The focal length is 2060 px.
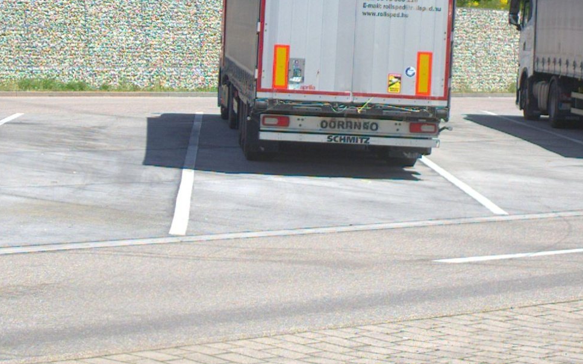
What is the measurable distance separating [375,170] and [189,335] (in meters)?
16.8

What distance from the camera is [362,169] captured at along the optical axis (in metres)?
28.2

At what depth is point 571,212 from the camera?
76.8 feet

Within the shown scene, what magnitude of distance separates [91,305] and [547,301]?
299 centimetres

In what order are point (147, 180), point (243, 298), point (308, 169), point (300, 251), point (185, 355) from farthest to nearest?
point (308, 169) > point (147, 180) > point (300, 251) > point (243, 298) > point (185, 355)

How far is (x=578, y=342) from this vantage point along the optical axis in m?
10.8

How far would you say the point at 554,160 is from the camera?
105 feet

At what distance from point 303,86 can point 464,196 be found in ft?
10.2

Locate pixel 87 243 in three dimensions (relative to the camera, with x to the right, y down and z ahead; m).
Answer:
(-1.79, 0.54, 18.06)

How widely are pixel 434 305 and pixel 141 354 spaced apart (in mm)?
3980

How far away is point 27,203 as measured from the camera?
70.3 feet

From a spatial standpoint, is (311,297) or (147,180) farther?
(147,180)

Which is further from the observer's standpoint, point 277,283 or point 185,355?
point 277,283

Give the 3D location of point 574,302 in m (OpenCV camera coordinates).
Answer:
(1.83, 0.78, 13.48)

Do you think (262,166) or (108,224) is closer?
(108,224)

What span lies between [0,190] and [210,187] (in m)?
2.83

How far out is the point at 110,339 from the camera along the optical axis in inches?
446

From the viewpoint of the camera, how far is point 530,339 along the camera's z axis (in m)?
10.8

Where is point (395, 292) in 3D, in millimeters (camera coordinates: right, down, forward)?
(705, 743, 14117)

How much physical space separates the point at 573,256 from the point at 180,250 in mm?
3319

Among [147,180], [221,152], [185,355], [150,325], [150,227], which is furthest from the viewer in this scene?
[221,152]

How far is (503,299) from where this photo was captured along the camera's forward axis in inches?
533

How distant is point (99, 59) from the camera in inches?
2075
